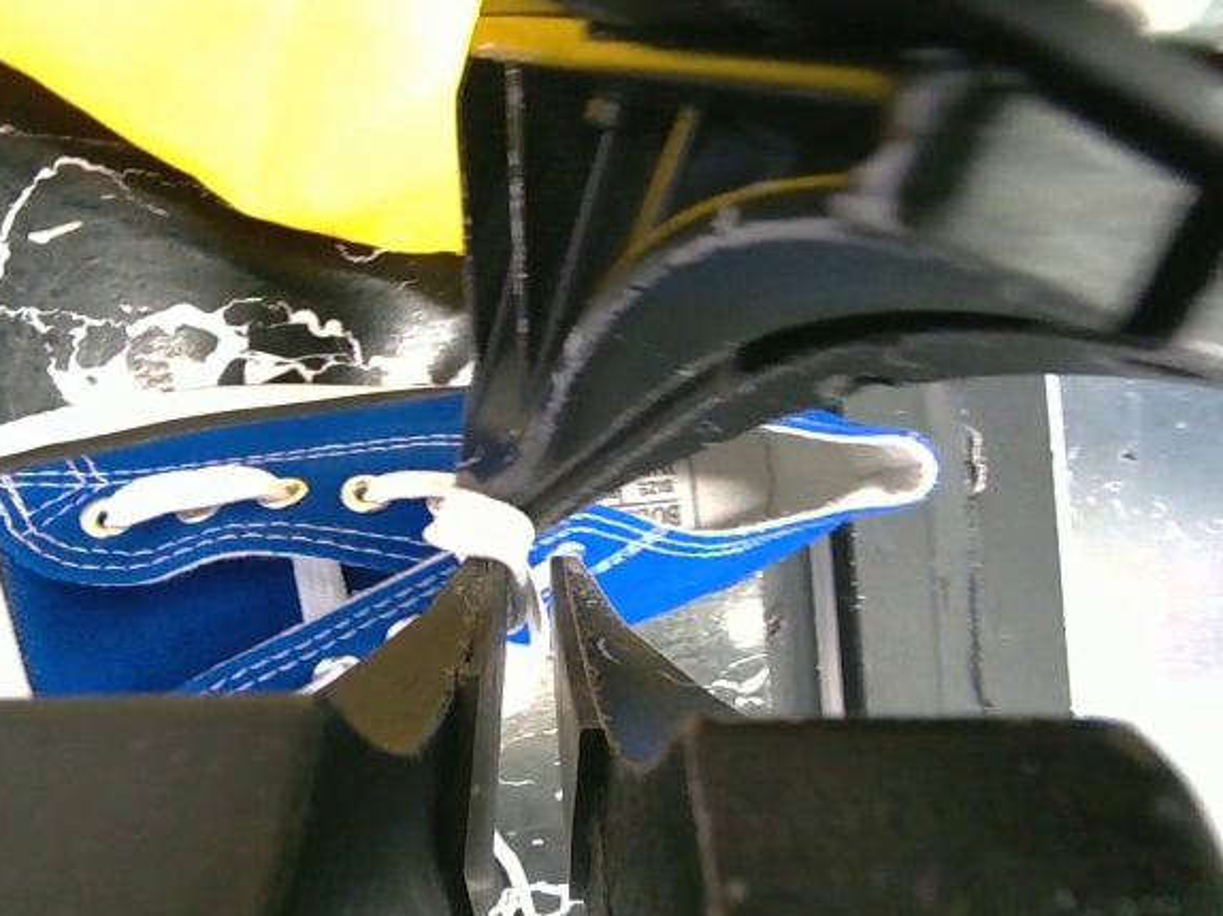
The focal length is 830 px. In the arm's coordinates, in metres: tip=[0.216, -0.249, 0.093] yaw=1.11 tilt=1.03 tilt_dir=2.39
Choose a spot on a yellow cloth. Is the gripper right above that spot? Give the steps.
Yellow cloth: at (292, 75)
Where the gripper would land: (533, 575)
Offset right in the image ≈ -0.039 m
Offset up in the image ≈ 0.112 m
Image right, in the arm's axes = (cos(yaw), sin(yaw)) = (cos(1.11), sin(1.11)) = (0.445, 0.896)
Image up, in the arm's axes = (-sin(yaw), cos(yaw)) = (-0.896, 0.445)
Move = offset right × image right + offset up × image up = -0.039 × (0.445, 0.896) + 0.112 × (-0.896, 0.445) = (-0.118, 0.015) m
Target = tip + move = (0.216, -0.249) + (-0.118, 0.015) = (0.098, -0.234) m
Length of the move = √((-0.118)² + 0.015²) = 0.119 m
Lined up (within 0.02 m)? 0.119 ≥ 0.02, so no
